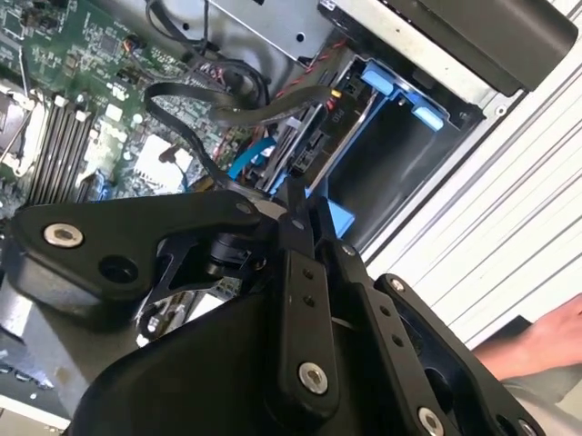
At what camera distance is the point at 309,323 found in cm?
7.8

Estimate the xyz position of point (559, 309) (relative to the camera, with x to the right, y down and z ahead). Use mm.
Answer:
(403, 139, 531)

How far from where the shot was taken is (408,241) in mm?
386

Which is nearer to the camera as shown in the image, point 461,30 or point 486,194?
point 461,30

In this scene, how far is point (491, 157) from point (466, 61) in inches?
8.22

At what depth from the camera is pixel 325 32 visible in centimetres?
22.2

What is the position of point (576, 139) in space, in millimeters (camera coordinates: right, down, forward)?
(258, -69, 320)

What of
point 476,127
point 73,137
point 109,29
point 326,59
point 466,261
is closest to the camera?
point 476,127

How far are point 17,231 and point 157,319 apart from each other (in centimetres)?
36.0

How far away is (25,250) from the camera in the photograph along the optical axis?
6.4 cm

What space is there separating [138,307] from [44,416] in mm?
347

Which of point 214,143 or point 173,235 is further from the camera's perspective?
point 214,143

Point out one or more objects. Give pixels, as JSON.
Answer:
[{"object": "blue wire", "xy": [241, 161]}, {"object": "black disk wire", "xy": [183, 91]}]

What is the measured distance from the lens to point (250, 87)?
32.0cm

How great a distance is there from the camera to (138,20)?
12.00 inches

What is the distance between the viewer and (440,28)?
15.3 centimetres

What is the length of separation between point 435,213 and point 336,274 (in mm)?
286

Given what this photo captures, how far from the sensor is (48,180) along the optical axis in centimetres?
36.8
